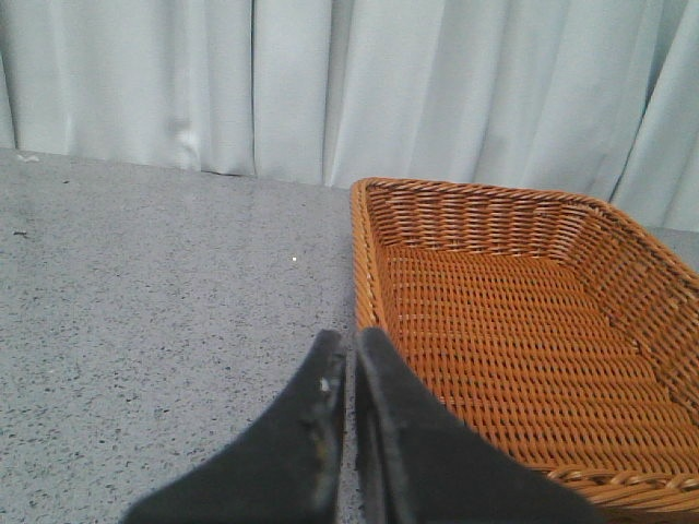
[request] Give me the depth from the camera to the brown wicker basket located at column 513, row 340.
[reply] 38.1 centimeters.
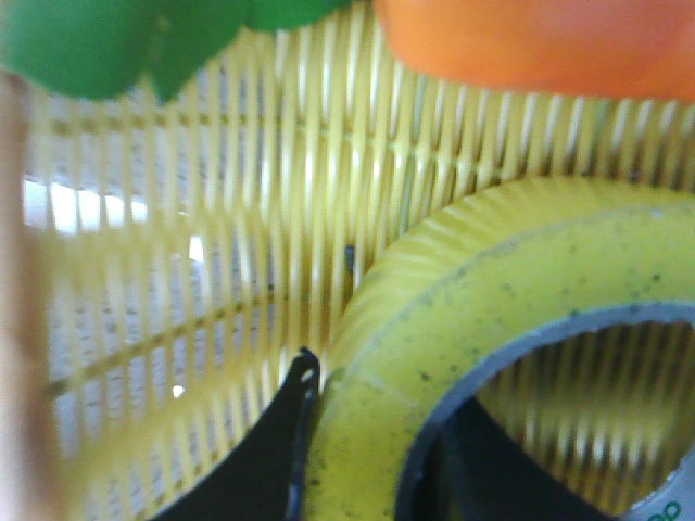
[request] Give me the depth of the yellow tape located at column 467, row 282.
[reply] 7.3 centimeters.
